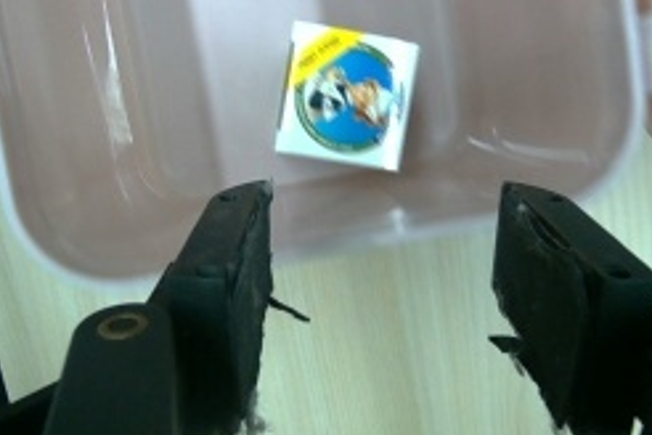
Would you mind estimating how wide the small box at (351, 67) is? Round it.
Width-wise, the small box at (351, 67) comes in at 4 centimetres.
